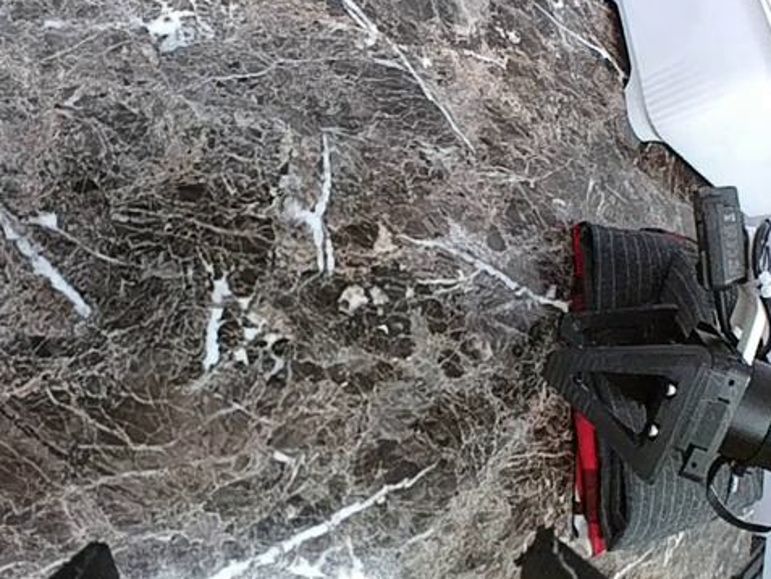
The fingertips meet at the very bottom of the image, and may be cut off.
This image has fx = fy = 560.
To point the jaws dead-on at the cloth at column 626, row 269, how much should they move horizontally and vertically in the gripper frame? 21.4 cm right, then 4.5 cm down
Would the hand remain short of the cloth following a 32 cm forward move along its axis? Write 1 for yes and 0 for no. 0
